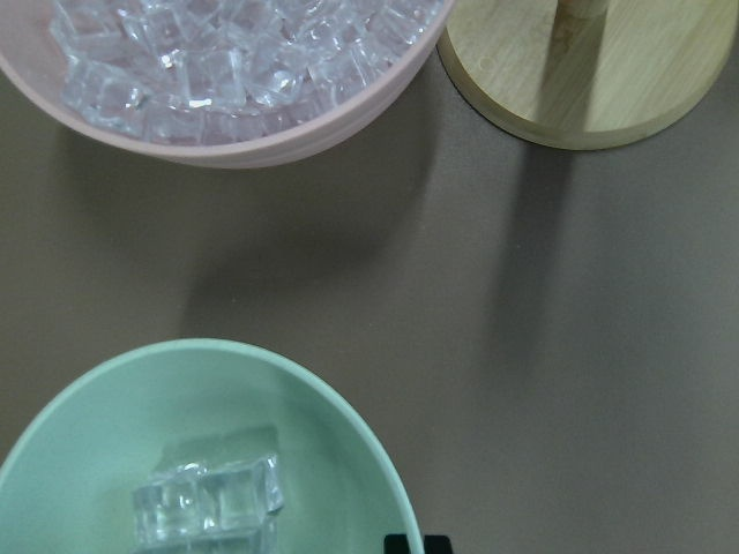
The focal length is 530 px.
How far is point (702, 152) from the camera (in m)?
0.268
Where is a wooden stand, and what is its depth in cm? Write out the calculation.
Position in the image: (570, 74)
Opposite edges: (449, 75), (717, 75)
Apparent span = 717 - 449 = 268 px
Real span ≈ 13.1 cm
Distance from the camera = focal length · real span / apparent span = 530 · 13.1 / 268 = 25.9 cm
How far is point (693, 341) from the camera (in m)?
0.259
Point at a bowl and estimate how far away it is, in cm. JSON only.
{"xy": [73, 470], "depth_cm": 19.0}
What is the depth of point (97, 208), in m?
0.292
